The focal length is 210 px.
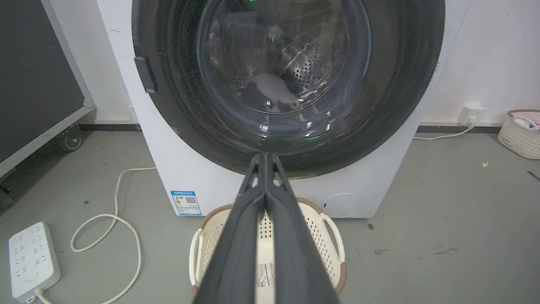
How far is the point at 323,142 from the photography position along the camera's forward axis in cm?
42.2

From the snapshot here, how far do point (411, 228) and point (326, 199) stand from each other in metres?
0.310

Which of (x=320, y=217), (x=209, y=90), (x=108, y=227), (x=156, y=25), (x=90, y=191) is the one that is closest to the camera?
(x=156, y=25)

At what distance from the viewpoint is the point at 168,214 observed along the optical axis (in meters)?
0.675

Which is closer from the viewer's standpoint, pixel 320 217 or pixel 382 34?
pixel 382 34

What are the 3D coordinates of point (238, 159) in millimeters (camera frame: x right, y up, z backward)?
(-65, -27, -449)

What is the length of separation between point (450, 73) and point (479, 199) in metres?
0.553

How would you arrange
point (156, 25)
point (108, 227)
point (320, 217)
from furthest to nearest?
1. point (108, 227)
2. point (320, 217)
3. point (156, 25)

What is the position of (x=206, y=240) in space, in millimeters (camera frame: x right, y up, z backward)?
(-147, -220, -481)

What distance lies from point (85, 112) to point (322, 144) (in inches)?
45.57

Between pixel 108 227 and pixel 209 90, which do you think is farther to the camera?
pixel 108 227

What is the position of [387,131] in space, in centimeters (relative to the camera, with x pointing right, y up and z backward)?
(22.7, 3.1, -39.0)

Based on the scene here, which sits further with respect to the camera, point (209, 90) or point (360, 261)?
point (360, 261)

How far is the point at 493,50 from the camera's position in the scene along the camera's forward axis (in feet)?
2.692

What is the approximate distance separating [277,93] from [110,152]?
939 mm

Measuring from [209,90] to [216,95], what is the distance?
0.017 meters

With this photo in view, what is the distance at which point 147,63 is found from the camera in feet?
1.106

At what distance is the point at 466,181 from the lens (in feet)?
2.560

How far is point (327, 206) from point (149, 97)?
526 mm

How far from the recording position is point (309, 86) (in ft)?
1.444

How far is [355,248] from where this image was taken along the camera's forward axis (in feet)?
1.921

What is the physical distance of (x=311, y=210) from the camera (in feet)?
1.706

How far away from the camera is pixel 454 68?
2.859 feet
